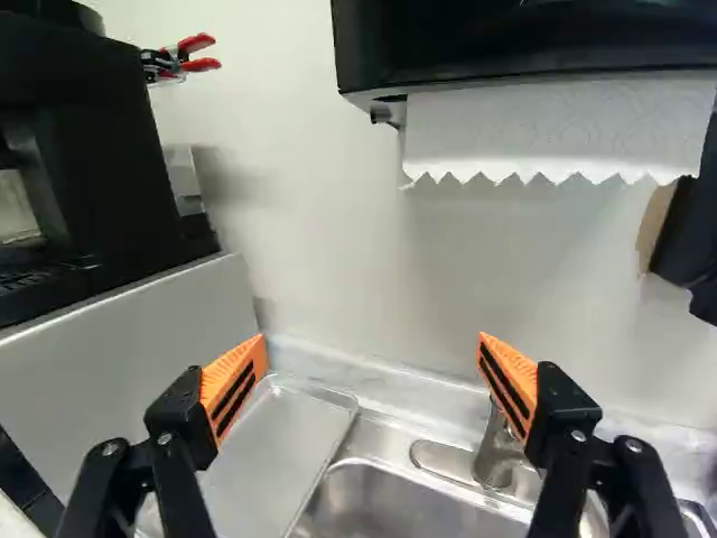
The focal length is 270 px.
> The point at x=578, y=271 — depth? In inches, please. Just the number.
14.8
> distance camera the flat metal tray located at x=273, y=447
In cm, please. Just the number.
48.1
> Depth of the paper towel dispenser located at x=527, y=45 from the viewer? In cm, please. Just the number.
15.5
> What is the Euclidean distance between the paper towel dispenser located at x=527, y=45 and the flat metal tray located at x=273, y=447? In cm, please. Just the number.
60.7
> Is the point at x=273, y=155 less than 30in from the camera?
Yes
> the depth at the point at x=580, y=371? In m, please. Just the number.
0.424
